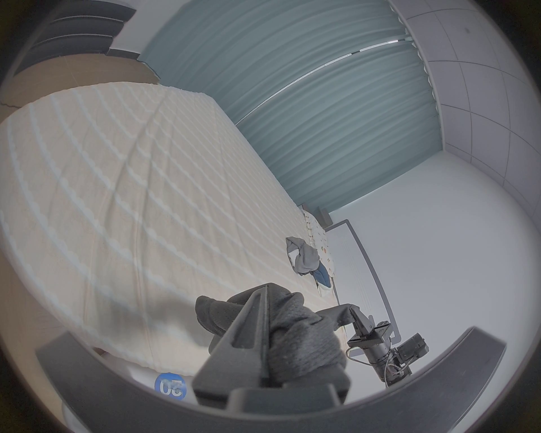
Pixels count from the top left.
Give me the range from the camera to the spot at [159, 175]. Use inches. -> 12.6 in
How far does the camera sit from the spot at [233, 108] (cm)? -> 127.5 cm
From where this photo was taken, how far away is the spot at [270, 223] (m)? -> 0.793 m
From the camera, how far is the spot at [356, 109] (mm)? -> 1218 mm
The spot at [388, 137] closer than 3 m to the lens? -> Yep
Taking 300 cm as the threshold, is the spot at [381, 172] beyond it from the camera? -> Nope
